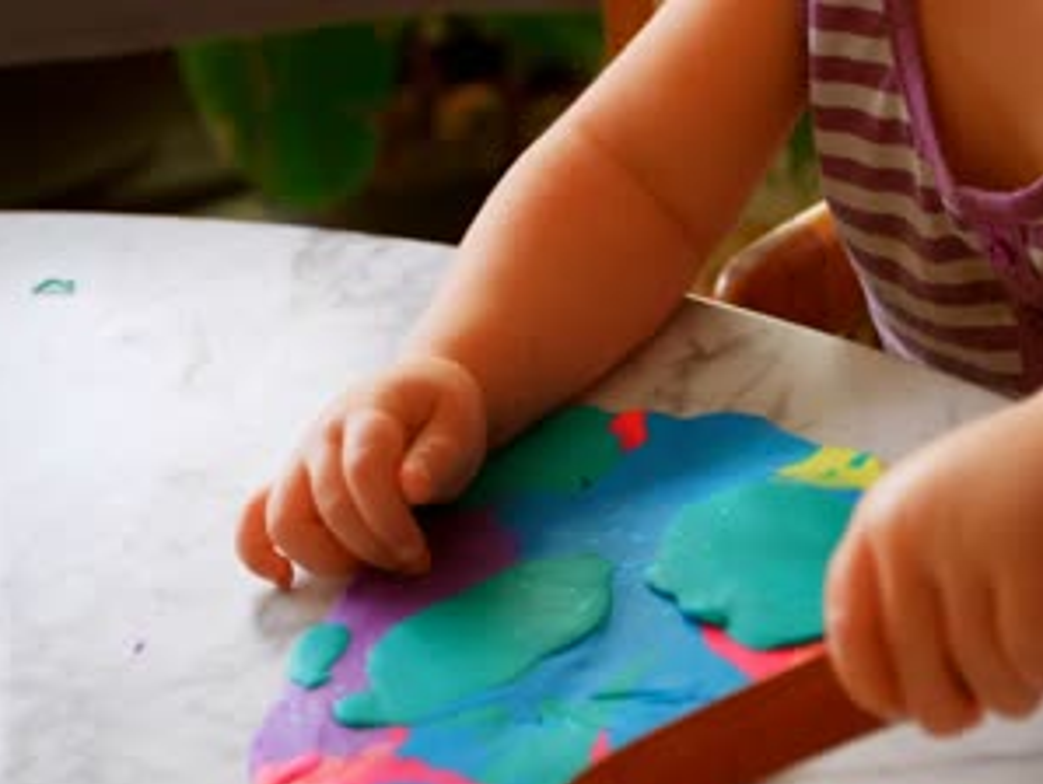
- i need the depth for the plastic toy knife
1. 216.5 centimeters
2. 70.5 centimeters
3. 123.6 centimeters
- 2.
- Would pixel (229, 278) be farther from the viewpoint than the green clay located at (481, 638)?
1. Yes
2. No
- 1.
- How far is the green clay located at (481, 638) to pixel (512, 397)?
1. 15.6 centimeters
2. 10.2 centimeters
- 2.
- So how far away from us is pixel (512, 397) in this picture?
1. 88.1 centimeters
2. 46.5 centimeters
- 1.
